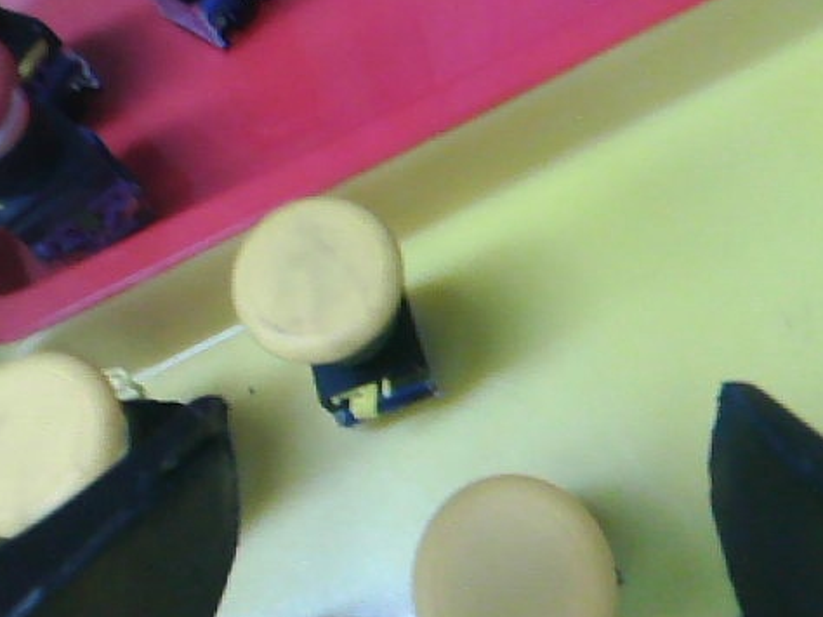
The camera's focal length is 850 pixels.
1. Please find the distance between the yellow tray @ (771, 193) and the gripper's fingertips.
Looks like 17.8 centimetres.
2. what's the forward distance to the yellow button @ (516, 581) from the fingertips along the tool axis
Looks like 2.8 centimetres.
3. What left/right and up/down correction puts the yellow button @ (516, 581) dead ahead of the jaws?
Just 0.6 centimetres right and 4.7 centimetres down.
